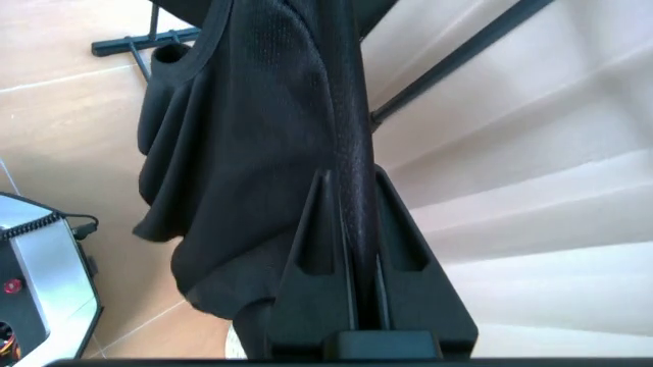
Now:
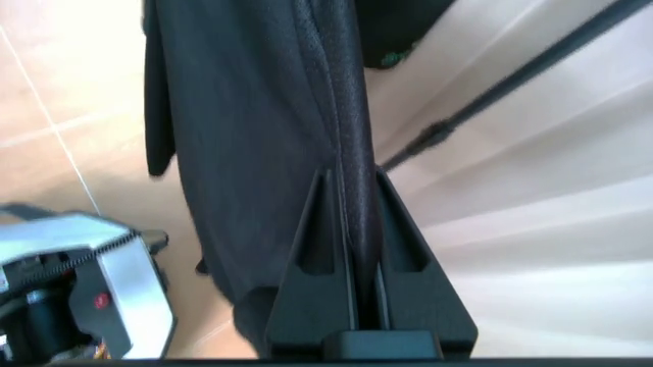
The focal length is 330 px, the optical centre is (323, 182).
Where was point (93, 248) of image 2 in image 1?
[6, 229]
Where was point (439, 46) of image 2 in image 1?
[381, 47]
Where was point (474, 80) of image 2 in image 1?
[412, 81]
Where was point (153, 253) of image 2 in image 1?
[79, 238]
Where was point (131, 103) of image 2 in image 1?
[64, 78]
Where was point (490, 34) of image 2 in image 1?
[426, 39]
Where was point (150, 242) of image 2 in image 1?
[76, 226]
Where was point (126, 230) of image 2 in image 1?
[48, 213]
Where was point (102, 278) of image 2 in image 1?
[15, 263]
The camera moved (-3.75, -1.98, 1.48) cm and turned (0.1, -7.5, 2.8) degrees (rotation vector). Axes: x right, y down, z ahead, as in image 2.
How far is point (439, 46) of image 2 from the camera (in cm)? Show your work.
Match in image 1: (381, 47)
Lens distortion: small
Without the rotation = (381, 47) rotated by (-0.1, 7.5, -2.8) degrees = (420, 40)
Disparity in x = 420 − 439 = -19 px
Pixels from centre = 420 − 323 = 97 px
Depth = (focal length × move right − pixels from centre × move ahead) / disparity = (330 × (-3.75) − 97 × 1.48) / (-19) = (-1237.5 − 143.56) / (-19) = -1381.06 / (-19) = 72.7 cm
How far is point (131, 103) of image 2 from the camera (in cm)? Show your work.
Match in image 1: (64, 78)
Lens distortion: small
Without the rotation = (64, 78) rotated by (-0.1, 7.5, -2.8) degrees = (124, 98)
Disparity in x = 124 − 131 = -7 px, too small to triangulate
Depth by eye ≈ 106.9 cm
